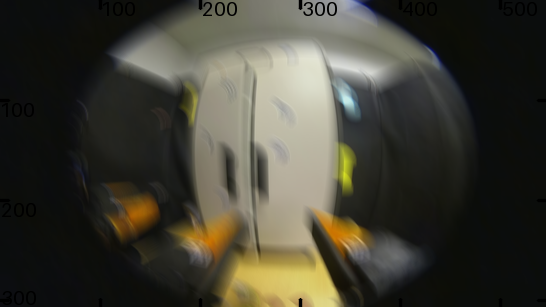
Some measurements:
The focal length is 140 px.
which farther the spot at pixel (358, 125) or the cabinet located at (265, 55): spot at pixel (358, 125)
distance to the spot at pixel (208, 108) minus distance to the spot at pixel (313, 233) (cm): 27.8
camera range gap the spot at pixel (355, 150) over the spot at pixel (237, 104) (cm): 58.1
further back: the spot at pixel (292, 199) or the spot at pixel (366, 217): spot at pixel (366, 217)
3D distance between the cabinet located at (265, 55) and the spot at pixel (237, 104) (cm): 28.6
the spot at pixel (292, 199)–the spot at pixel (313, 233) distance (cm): 27.8
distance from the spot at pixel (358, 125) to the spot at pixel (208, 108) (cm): 103.6
